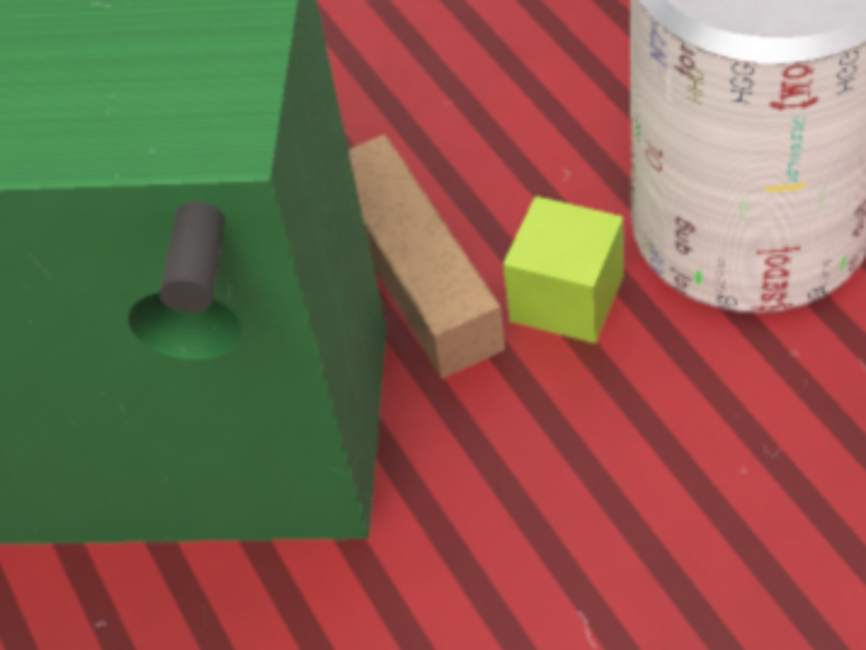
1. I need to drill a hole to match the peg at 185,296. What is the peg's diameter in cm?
about 1.0 centimetres
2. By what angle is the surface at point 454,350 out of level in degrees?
about 90°
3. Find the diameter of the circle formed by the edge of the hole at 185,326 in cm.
about 2.6 centimetres
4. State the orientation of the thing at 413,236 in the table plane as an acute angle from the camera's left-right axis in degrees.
about 64°
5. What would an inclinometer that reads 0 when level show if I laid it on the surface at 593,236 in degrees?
about 0°
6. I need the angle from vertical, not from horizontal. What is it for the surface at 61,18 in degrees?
about 90°
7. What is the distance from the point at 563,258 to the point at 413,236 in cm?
about 4.8 centimetres
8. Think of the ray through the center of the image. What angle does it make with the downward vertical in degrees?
about 38°
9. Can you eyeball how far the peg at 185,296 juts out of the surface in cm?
about 2.1 centimetres
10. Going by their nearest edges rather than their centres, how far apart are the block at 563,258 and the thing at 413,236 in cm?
about 0.6 centimetres
